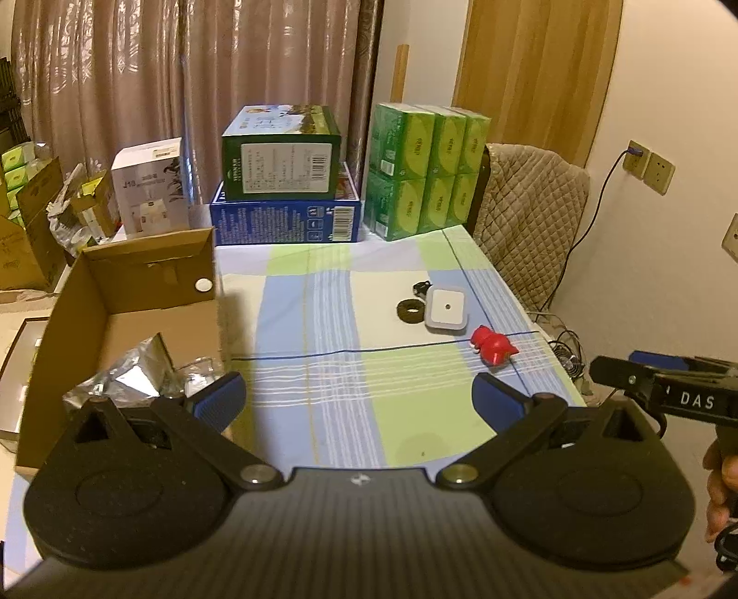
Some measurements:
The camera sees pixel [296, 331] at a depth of 484 mm.
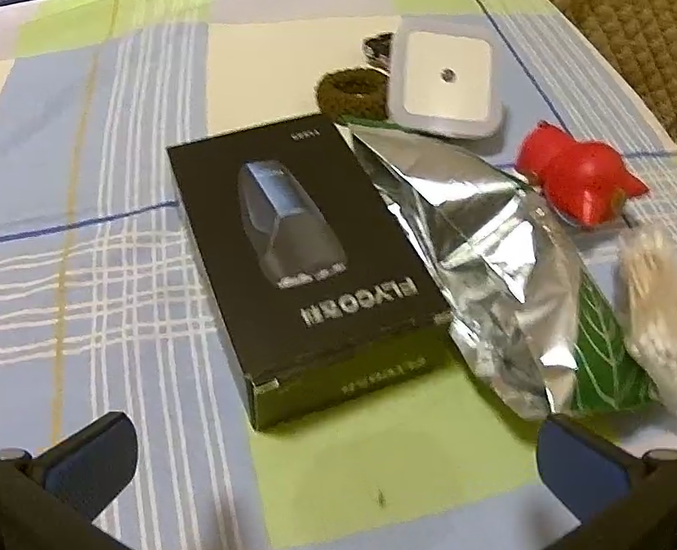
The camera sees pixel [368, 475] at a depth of 222 mm.
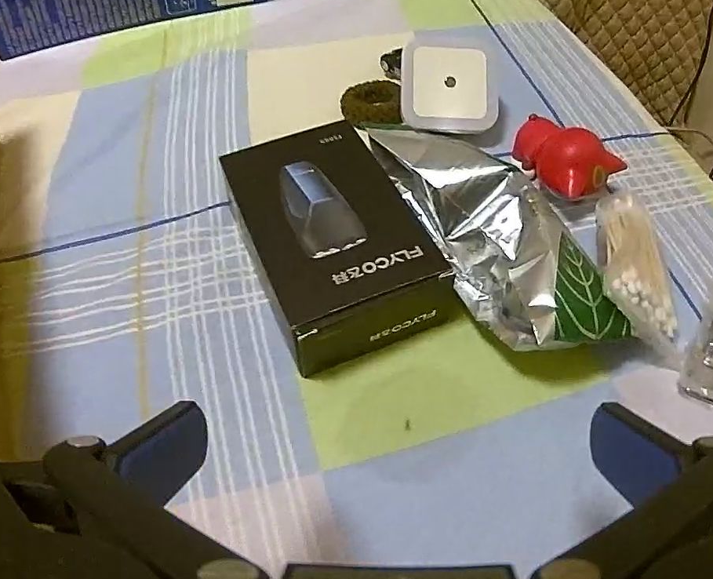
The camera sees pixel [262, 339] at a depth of 294 mm.
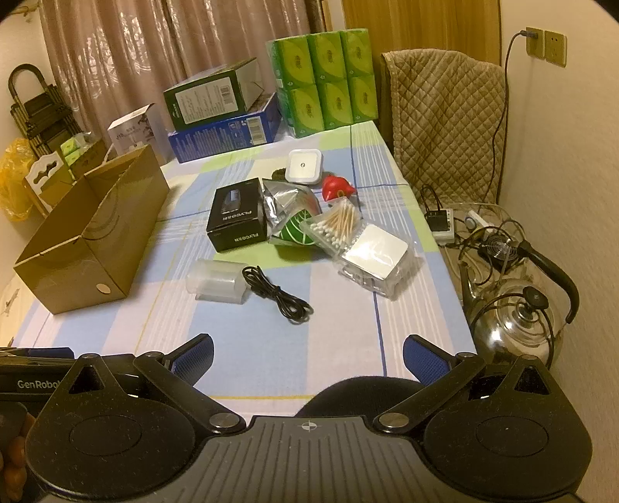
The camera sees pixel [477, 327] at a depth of 450 mm.
